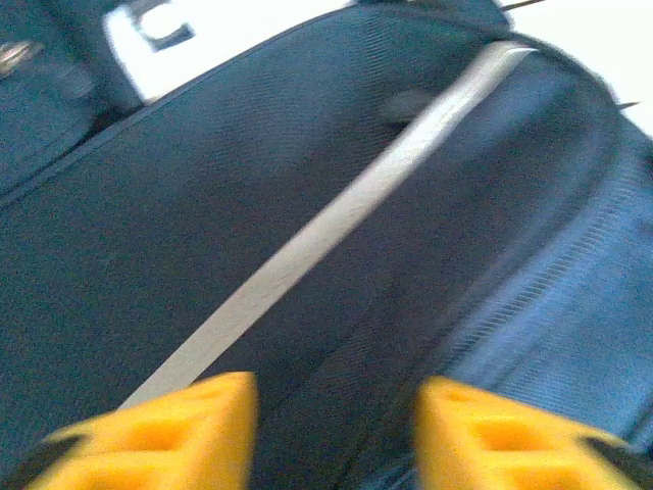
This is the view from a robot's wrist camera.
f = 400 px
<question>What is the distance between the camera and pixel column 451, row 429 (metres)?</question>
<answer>0.07 metres</answer>
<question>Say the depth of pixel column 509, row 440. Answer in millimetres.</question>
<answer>72 millimetres</answer>
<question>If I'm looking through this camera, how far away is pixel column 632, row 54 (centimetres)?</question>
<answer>31 centimetres</answer>
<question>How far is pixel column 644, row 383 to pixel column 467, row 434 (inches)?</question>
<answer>3 inches</answer>
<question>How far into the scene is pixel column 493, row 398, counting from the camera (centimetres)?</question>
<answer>8 centimetres</answer>
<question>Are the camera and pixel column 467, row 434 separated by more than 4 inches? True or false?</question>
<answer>false</answer>
